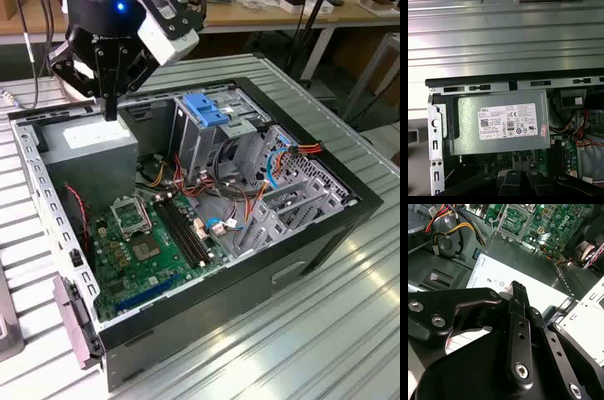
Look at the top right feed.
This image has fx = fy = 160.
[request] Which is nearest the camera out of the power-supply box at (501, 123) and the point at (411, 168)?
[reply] the power-supply box at (501, 123)
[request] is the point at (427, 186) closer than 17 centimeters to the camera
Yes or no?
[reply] no
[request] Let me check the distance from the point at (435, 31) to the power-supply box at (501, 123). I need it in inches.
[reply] 12.0 inches
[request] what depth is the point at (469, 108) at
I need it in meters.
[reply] 0.216 meters
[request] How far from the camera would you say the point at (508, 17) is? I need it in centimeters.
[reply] 39.1 centimeters
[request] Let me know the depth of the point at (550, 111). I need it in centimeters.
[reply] 36.3 centimeters
